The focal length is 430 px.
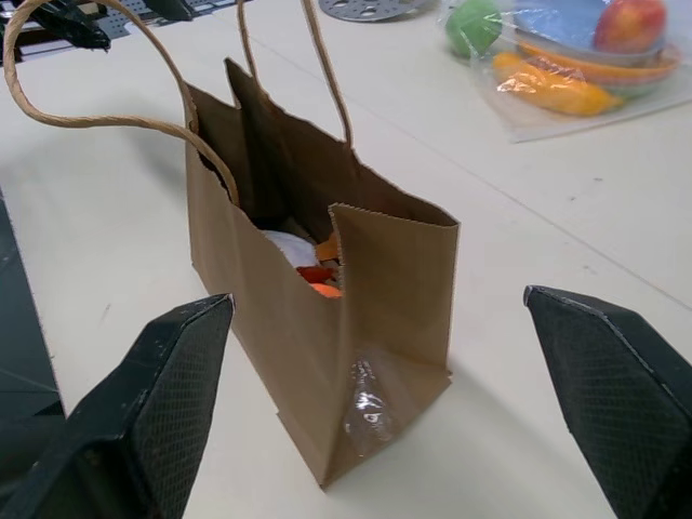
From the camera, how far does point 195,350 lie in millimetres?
78

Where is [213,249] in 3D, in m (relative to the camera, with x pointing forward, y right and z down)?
(0.267, -0.079, -0.006)

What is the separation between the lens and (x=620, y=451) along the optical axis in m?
0.07

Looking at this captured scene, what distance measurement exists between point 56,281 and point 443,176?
1.178 feet

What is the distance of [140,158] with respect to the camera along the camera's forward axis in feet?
1.50

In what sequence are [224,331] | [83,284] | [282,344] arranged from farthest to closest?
[83,284] → [282,344] → [224,331]

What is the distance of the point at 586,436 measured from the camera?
78 millimetres

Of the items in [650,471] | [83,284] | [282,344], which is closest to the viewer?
[650,471]

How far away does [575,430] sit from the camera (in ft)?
0.27

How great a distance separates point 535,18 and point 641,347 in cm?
53.4

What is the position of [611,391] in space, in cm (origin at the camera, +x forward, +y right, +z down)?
(7.1, 4.6, 2.2)

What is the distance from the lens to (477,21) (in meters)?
0.51

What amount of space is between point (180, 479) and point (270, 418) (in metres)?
0.20

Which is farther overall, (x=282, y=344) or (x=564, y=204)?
(x=564, y=204)

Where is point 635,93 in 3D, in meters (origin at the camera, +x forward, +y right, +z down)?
(0.474, 0.334, -0.187)

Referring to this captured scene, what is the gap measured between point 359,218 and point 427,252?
0.03 meters

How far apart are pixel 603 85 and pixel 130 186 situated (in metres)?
0.51

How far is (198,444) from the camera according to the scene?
0.08 metres

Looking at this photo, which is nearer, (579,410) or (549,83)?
(579,410)

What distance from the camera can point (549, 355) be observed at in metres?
0.09

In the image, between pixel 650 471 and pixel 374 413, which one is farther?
pixel 374 413

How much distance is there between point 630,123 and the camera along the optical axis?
0.47 m
